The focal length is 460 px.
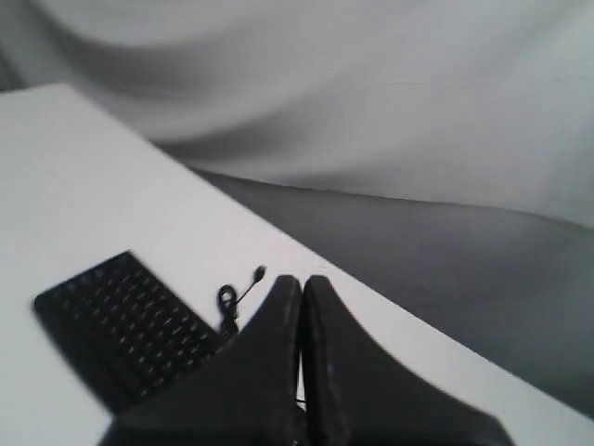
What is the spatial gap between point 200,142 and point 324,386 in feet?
3.104

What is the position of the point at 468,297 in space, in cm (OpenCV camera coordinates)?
(34.2, 18.7, 91.7)

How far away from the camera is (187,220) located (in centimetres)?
80.0

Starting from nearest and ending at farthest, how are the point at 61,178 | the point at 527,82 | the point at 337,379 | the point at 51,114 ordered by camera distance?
the point at 337,379
the point at 527,82
the point at 61,178
the point at 51,114

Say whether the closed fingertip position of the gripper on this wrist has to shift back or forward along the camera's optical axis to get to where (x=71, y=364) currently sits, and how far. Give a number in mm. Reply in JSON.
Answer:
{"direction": "forward", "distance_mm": 424}

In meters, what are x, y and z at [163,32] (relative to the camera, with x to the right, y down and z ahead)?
(-0.250, -0.324, 0.867)

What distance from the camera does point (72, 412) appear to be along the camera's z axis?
0.501 meters

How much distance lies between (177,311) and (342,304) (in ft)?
1.828

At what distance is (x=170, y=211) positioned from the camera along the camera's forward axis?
0.811m

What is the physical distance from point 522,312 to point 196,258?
2.028 ft

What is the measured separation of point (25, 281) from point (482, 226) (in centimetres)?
73.5

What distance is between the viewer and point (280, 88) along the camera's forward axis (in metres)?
0.838

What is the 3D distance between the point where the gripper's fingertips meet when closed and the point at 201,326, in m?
0.514

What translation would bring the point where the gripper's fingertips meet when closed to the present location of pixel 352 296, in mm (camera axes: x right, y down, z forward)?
(89, 117, 623)

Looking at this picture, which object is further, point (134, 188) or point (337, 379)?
point (134, 188)

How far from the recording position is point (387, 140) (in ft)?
2.658

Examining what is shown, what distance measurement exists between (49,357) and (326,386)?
0.585m

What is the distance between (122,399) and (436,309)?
0.666m

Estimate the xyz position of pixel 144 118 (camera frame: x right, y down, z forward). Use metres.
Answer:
(-0.335, -0.188, 1.010)

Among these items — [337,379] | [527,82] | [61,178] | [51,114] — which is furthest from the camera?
[51,114]

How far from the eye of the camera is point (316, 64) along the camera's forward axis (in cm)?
78.4

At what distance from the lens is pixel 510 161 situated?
746 millimetres

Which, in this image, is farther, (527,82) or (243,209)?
(243,209)

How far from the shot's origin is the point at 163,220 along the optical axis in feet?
2.579

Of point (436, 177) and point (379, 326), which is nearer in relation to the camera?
point (379, 326)

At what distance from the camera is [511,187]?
0.770m

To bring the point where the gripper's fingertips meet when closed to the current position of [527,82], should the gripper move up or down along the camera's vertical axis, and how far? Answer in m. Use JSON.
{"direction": "up", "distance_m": 0.211}
